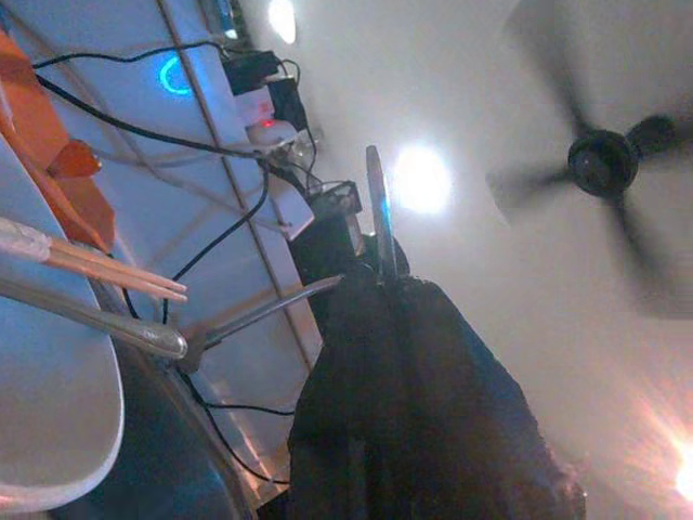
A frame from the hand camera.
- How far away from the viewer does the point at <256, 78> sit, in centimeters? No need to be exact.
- Roughly 52 centimeters
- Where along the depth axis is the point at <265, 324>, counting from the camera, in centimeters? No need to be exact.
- Roughly 68 centimeters
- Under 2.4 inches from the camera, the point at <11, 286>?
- No
